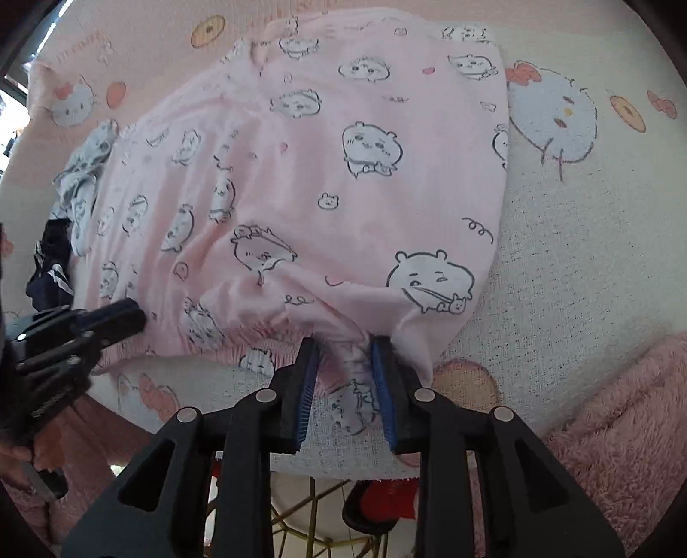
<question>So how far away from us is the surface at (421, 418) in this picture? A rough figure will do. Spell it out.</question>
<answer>Seventy-three millimetres</answer>
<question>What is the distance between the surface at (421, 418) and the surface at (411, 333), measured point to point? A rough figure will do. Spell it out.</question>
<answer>Forty-nine millimetres</answer>
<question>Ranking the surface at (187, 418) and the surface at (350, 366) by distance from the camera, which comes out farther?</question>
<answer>The surface at (350, 366)</answer>
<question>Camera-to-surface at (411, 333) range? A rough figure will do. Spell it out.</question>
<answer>One hundred seventeen millimetres</answer>
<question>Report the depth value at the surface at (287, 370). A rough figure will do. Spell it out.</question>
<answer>Ninety-seven millimetres</answer>
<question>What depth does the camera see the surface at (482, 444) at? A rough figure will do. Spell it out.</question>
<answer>Sixty-four millimetres</answer>
